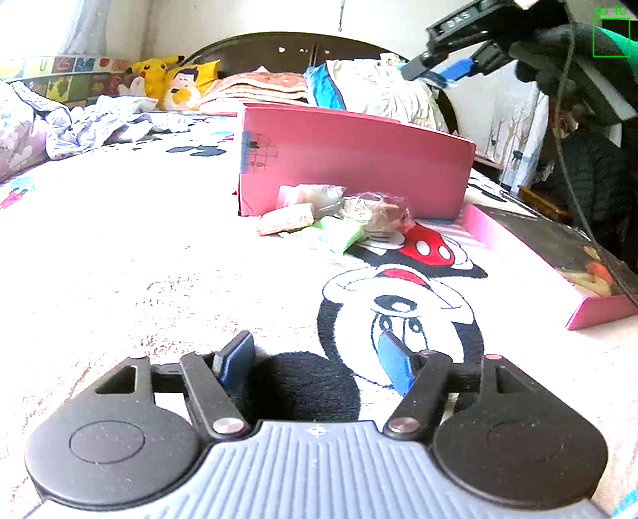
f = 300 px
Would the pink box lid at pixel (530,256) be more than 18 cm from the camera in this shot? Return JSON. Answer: {"result": true}
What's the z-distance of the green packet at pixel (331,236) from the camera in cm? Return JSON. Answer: {"result_cm": 23.4}
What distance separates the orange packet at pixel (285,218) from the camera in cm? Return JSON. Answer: {"result_cm": 24.5}
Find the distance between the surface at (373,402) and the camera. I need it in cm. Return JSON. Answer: {"result_cm": 12.7}
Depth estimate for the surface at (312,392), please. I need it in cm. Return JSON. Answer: {"result_cm": 12.9}
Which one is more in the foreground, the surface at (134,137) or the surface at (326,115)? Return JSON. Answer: {"result": "surface at (326,115)"}
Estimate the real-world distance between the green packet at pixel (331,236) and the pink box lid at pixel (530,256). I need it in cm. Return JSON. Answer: {"result_cm": 19.0}
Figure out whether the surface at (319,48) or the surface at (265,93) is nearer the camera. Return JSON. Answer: {"result": "surface at (265,93)"}
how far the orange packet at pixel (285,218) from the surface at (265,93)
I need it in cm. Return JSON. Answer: {"result_cm": 128.2}
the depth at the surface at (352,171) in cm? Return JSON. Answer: {"result_cm": 28.4}
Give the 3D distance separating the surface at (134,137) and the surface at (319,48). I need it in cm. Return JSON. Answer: {"result_cm": 137.6}
